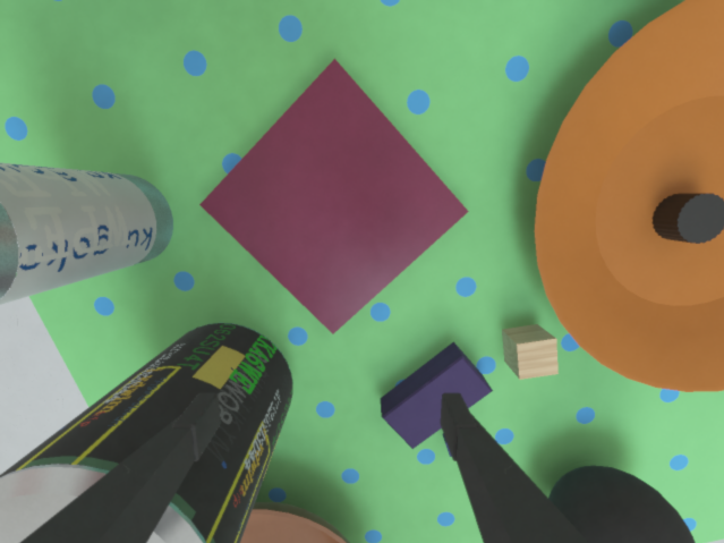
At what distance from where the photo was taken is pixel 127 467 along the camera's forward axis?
68mm

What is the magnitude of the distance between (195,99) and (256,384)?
0.456ft

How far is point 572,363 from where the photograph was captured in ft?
0.637

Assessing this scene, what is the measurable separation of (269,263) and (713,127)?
0.738ft

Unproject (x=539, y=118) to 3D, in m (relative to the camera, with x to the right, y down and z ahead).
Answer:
(0.086, -0.074, 0.167)

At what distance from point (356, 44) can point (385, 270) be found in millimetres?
108

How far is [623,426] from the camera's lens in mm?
202

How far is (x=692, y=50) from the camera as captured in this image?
0.483 ft

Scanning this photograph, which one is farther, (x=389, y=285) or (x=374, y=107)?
(x=389, y=285)

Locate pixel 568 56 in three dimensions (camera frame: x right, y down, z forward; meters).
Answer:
(0.097, -0.101, 0.161)

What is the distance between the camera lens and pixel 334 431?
0.205 meters

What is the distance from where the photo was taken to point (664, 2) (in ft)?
0.511

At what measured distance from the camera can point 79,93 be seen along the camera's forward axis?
0.167m

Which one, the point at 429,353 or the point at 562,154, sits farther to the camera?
the point at 429,353

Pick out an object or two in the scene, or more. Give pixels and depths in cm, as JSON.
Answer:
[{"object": "plate", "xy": [614, 197], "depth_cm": 17.0}, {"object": "ball", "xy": [618, 508], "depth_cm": 16.4}, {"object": "tile", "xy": [333, 200], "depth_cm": 17.1}, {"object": "cap", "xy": [690, 217], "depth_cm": 15.8}, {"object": "can", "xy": [144, 412], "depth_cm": 11.1}, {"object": "block", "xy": [425, 391], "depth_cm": 17.8}]

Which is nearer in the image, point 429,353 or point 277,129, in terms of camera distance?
point 277,129

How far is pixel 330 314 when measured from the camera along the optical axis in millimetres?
184

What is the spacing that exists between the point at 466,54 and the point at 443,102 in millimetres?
23
